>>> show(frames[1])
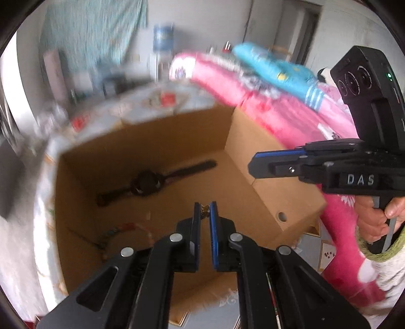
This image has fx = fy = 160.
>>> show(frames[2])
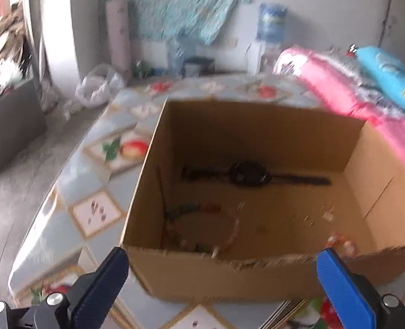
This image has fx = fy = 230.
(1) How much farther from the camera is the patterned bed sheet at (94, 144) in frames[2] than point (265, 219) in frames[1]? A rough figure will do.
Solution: 16 cm
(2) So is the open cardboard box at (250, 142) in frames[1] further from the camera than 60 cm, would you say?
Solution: No
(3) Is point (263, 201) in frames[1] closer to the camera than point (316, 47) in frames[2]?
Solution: Yes
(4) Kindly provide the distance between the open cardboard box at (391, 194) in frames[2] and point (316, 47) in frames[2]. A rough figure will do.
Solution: 227 cm
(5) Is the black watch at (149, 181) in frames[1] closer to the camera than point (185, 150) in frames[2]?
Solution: Yes
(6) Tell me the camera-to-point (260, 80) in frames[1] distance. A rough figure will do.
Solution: 61 cm
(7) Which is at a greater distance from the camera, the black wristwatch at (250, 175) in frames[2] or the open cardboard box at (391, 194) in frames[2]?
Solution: The black wristwatch
